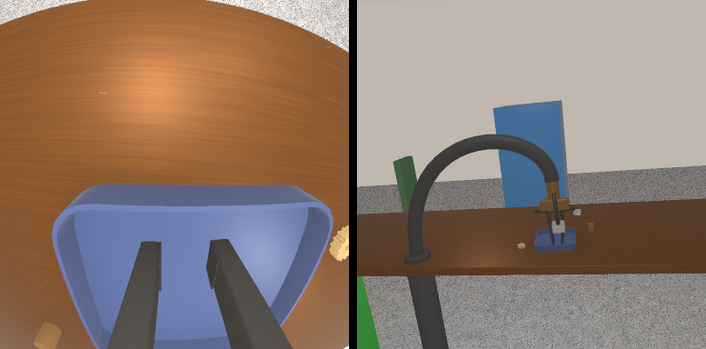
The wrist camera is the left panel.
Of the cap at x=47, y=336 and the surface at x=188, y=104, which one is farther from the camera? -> the cap at x=47, y=336
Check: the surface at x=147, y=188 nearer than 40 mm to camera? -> no
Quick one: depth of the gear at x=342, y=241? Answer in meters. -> approximately 0.105 m
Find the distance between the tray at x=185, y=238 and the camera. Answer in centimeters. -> approximately 10.0 cm
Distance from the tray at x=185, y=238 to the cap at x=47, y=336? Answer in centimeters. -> approximately 16.8 cm
